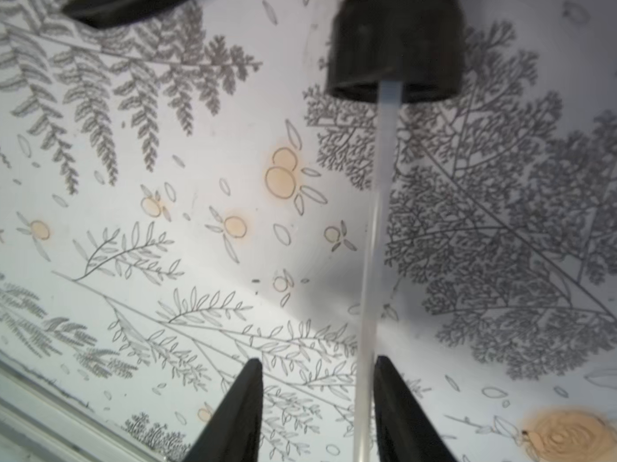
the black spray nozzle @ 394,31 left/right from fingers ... 1.6 cm right
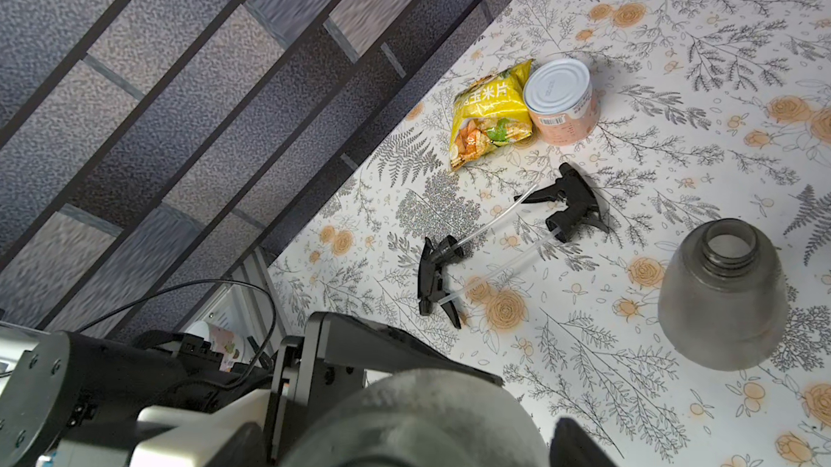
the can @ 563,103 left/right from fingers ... 17.5 cm right
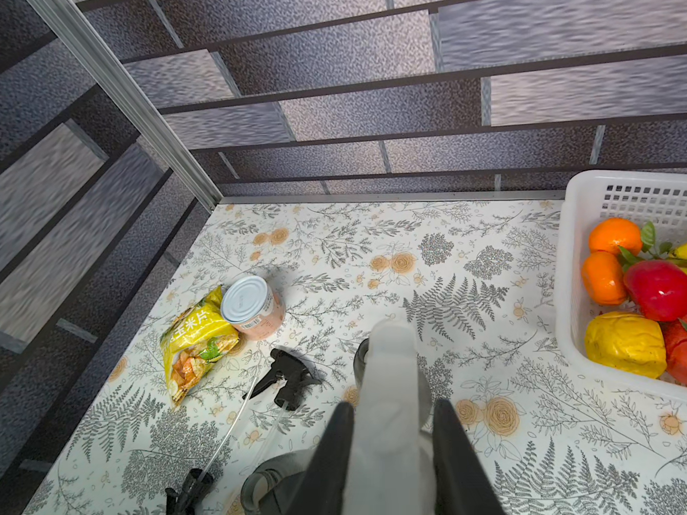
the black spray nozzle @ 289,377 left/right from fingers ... 13.9 cm left
